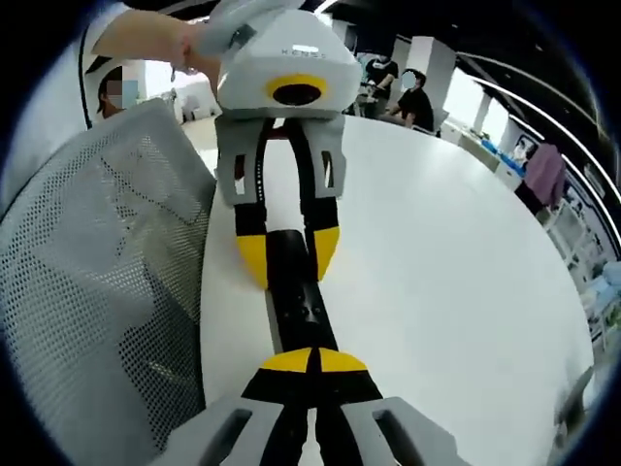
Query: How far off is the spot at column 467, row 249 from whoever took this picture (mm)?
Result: 241 mm.
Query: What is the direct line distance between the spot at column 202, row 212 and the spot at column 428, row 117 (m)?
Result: Roughly 2.162 m.
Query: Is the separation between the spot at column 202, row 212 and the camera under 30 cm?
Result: yes
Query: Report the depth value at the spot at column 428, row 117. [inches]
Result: 57.6 in from the camera.
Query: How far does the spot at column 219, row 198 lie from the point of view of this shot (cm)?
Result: The depth is 24.0 cm.
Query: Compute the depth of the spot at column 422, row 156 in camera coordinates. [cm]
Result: 47.2 cm.
